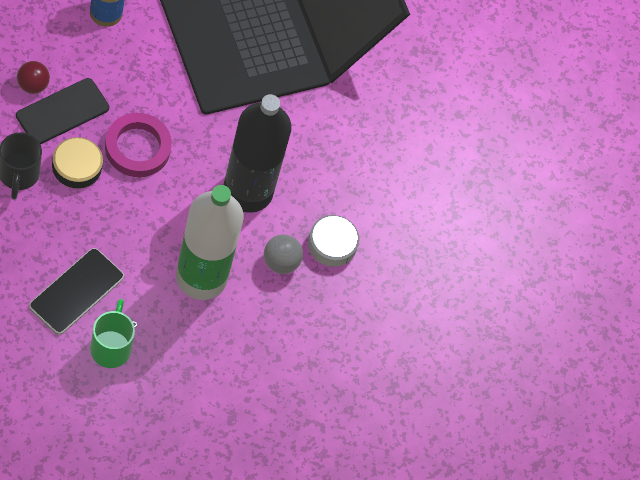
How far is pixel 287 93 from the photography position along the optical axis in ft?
14.626

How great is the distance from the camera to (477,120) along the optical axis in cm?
449.9

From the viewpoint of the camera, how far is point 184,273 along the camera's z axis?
165.99 inches

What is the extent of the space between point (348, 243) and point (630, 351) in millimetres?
517

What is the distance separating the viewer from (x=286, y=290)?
4.301 m

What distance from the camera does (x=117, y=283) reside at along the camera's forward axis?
425.4 cm

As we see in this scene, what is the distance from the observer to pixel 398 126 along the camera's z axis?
447.0 centimetres

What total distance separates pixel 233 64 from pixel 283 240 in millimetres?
377

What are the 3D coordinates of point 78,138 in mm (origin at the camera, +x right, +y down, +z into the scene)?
(-411, -173, 4330)

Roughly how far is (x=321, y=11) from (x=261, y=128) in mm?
442

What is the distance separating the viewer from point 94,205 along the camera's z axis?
431.9 centimetres

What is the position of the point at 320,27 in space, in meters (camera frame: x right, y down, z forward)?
(0.001, -0.376, 4.495)

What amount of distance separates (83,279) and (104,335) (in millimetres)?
105

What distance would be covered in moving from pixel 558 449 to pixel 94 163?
0.919 metres

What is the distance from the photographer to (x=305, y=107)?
14.633 ft

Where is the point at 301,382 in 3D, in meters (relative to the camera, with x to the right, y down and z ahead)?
(-0.031, 0.237, 4.231)

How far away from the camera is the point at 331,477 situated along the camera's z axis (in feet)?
13.664

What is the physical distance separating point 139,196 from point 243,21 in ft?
1.291
